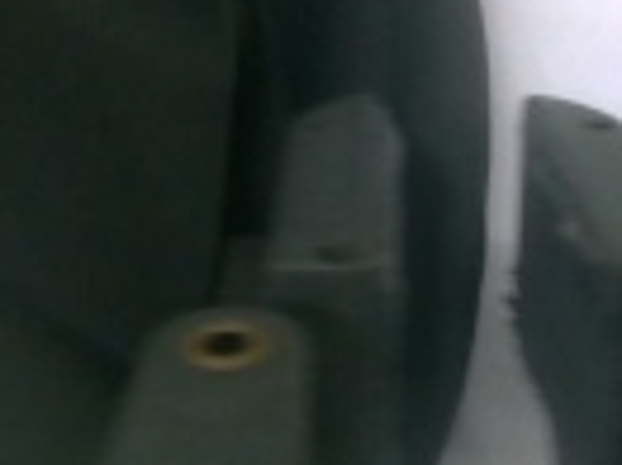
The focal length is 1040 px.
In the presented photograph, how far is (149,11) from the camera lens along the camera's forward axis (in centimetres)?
14.8

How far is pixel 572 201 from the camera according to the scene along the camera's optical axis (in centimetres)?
8.4

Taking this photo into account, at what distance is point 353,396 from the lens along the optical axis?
7.9cm

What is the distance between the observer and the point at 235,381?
70 mm

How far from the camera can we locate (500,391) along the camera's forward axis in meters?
0.117

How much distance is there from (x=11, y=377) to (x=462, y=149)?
0.207ft

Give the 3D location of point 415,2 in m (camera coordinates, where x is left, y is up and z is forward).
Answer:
(-0.014, 0.032, 0.139)

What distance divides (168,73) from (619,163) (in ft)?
0.244

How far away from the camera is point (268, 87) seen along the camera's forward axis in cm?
14.5

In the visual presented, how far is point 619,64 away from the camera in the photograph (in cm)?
14.5

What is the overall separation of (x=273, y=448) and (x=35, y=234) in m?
0.086

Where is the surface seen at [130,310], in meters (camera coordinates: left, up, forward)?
(0.023, -0.010, 0.136)

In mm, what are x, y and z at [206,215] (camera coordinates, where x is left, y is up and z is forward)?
(13, 2, 134)

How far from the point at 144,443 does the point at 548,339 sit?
0.038 metres

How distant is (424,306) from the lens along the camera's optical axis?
12.5 centimetres

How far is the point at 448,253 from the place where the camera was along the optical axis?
0.126 meters

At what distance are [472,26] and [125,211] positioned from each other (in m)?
0.053

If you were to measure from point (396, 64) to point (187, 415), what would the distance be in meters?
0.080
